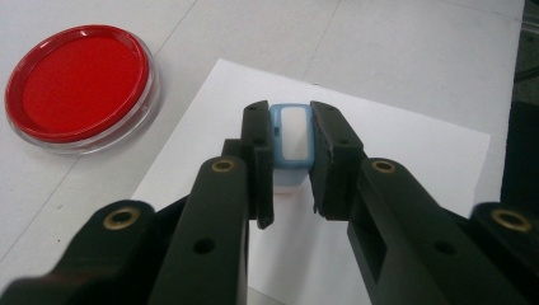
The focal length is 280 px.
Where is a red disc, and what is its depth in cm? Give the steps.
Location: (79, 79)
Edges: (9, 117), (143, 50)
Size in the image = √((143 - 9)² + (117 - 50)²) = 150 px
Physical size ≈ 7.5 cm
Distance from the camera = focal length · physical size / size in the image = 280 · 7.5 / 150 = 14.0 cm
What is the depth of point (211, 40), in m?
0.17
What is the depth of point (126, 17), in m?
0.18
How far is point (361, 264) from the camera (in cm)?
7.9
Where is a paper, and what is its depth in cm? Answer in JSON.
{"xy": [304, 270], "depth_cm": 12.0}
